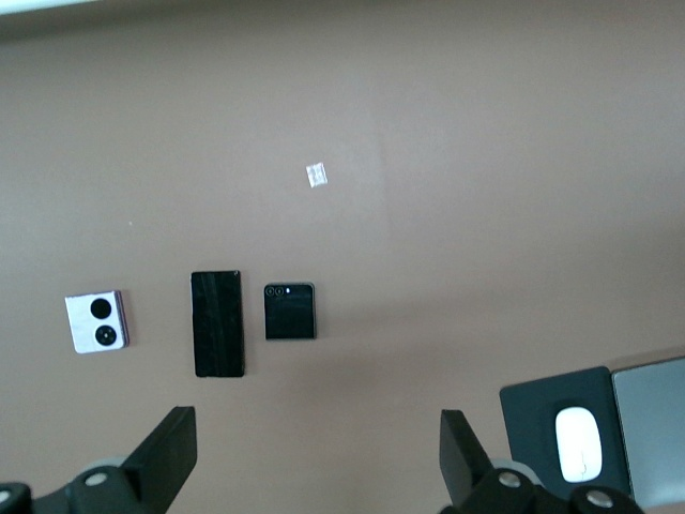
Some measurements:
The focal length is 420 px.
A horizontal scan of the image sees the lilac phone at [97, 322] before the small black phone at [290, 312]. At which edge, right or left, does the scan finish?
Right.

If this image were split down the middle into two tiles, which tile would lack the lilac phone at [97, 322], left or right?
Right.

